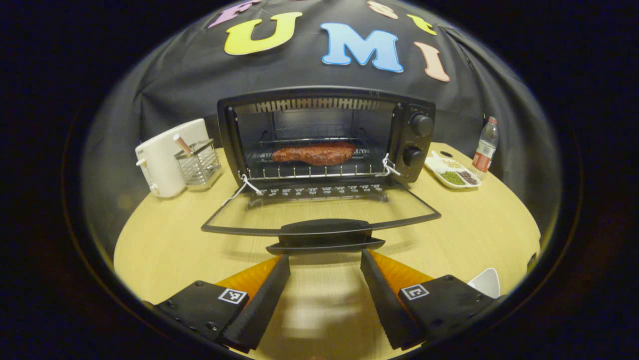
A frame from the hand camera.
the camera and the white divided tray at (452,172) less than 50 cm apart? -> Yep.
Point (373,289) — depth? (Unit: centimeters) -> The depth is 9.0 cm.
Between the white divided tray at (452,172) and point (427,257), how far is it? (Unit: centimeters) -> approx 31.1 cm
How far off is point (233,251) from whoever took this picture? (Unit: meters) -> I'd say 0.191 m.
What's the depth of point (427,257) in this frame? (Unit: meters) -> Estimated at 0.167 m.
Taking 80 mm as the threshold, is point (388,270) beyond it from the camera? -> Yep.
